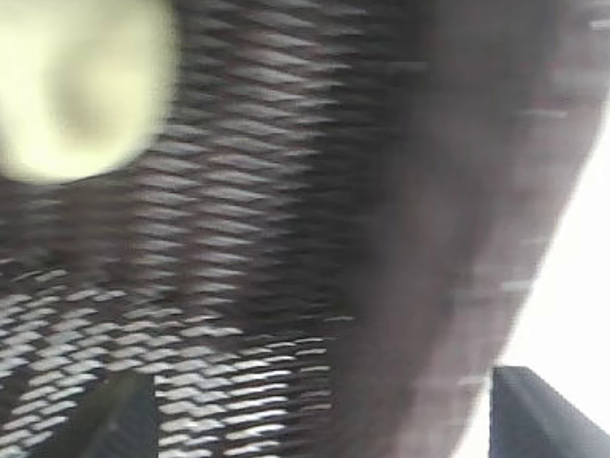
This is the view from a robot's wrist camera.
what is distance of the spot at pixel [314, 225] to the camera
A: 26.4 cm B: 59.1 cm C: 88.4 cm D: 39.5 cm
A: 26.4 cm

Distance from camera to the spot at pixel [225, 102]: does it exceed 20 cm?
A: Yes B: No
A: Yes

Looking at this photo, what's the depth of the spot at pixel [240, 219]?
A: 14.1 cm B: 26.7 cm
B: 26.7 cm

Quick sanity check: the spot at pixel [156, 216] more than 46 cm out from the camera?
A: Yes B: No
B: No

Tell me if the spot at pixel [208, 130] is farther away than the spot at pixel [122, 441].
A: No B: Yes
B: Yes

